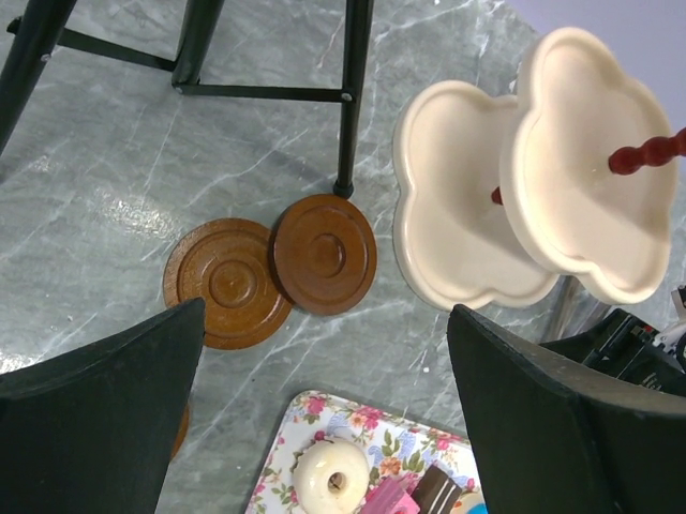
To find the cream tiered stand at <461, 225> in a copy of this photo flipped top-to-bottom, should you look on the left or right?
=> right
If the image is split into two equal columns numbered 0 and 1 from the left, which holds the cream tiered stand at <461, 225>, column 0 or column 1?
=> column 1
